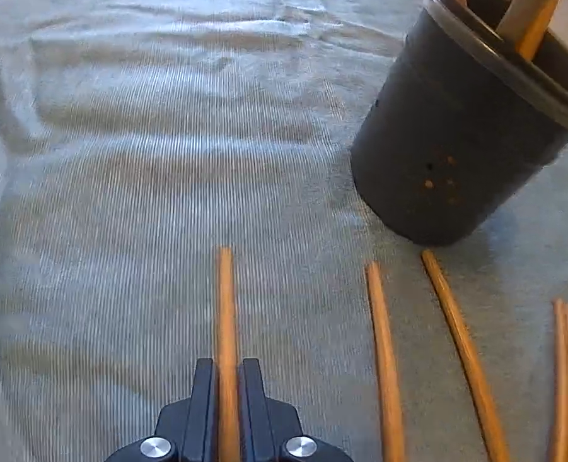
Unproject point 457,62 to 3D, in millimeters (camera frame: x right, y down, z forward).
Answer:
(56, -54, 106)

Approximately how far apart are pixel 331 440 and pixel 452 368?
0.06 meters

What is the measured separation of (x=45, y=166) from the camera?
15.2 centimetres

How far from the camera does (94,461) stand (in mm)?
99

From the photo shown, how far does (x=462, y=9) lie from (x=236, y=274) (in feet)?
0.40

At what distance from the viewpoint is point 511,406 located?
142 mm

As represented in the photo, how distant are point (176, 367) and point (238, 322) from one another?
0.03 metres

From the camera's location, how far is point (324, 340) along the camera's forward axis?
0.460 ft

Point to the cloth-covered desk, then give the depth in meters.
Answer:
(106, 166), 0.158 meters

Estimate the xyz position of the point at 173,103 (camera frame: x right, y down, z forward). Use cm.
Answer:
(-5.5, -6.7, 18.7)

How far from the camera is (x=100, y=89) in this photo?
0.600 ft

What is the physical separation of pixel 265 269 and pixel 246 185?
1.59 inches

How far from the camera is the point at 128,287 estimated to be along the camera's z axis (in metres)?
0.13

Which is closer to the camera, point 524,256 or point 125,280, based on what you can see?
point 125,280

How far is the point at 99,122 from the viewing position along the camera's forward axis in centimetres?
17.1

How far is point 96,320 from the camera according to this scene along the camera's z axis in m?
0.12

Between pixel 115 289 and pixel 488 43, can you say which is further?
pixel 115 289

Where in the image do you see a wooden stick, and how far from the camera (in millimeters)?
(226,305), 137 millimeters

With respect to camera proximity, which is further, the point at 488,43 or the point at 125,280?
the point at 125,280
